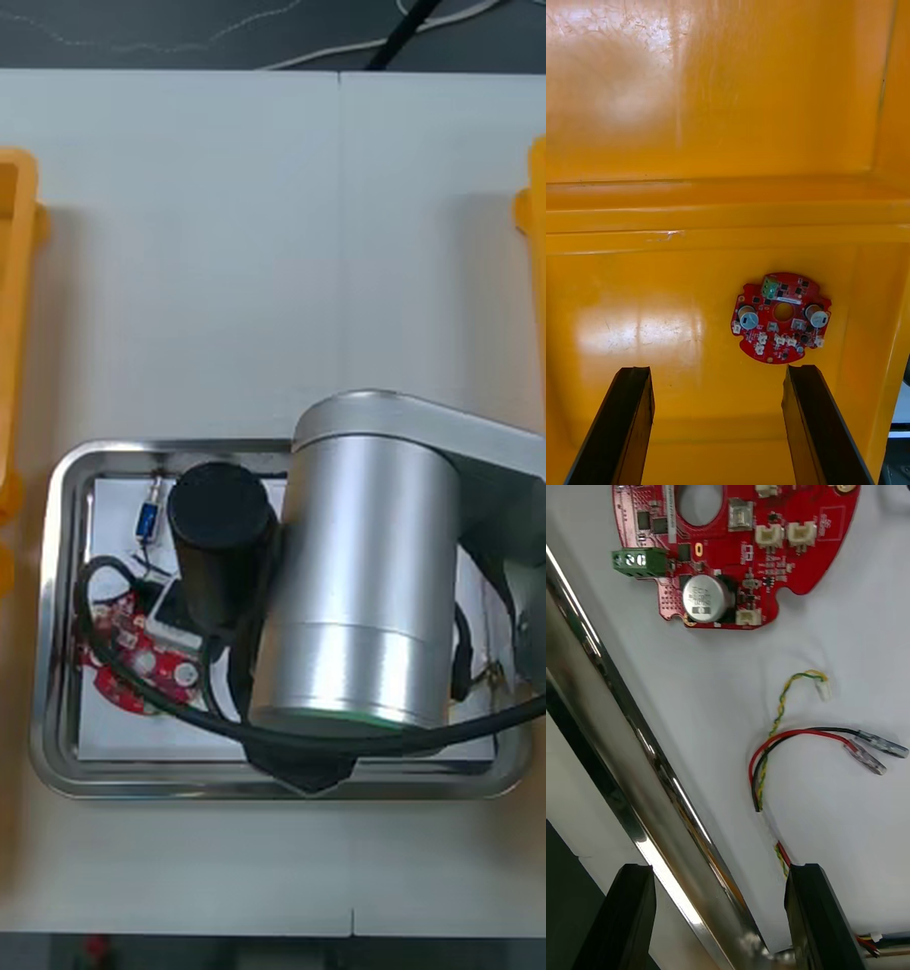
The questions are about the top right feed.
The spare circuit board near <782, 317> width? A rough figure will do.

My estimate is 4 in.

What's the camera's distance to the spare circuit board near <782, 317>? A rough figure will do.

Estimated at 11 in.

